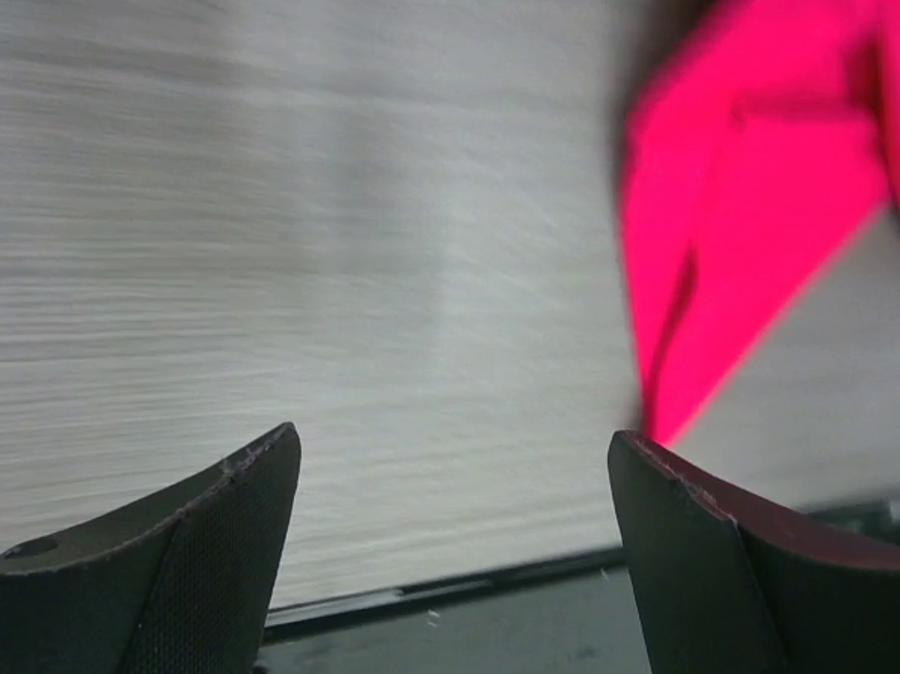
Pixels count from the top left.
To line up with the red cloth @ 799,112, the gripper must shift right.
